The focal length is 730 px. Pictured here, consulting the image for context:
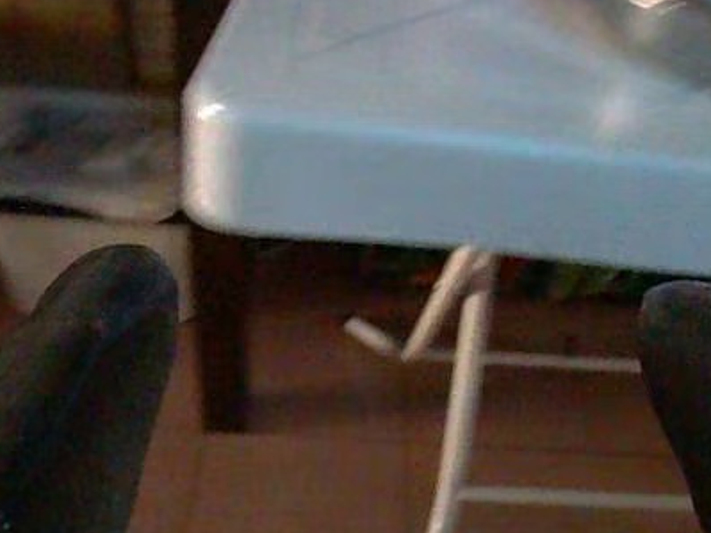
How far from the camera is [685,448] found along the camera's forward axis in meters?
0.089

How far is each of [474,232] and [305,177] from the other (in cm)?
5.8

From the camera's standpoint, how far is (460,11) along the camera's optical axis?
0.320 metres

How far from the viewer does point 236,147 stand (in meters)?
0.227

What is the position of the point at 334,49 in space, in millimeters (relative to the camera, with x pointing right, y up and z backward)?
(-8, 82, -273)

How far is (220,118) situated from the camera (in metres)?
0.226

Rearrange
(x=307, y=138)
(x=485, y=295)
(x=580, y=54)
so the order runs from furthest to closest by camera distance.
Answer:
(x=485, y=295) → (x=580, y=54) → (x=307, y=138)

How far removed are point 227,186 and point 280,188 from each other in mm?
17

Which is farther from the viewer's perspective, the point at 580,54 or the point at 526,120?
the point at 580,54

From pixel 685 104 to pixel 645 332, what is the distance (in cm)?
19.1

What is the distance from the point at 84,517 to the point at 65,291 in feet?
0.084

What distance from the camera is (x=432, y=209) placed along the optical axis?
0.765ft

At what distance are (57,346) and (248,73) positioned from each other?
19.1 cm

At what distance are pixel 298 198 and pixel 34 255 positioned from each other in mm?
910

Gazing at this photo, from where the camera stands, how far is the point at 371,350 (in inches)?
44.24

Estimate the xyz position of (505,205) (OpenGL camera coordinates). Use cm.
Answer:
(4.8, 1.9, -23.1)

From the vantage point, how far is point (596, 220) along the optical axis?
233 mm

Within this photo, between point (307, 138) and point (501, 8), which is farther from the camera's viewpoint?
point (501, 8)

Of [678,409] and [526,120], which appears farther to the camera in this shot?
[526,120]

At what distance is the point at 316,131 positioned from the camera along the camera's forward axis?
0.225 m

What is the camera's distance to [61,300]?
0.081 meters

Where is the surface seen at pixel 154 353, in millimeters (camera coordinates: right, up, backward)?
(-25, -11, -91)

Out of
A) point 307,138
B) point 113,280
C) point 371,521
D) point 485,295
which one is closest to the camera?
point 113,280
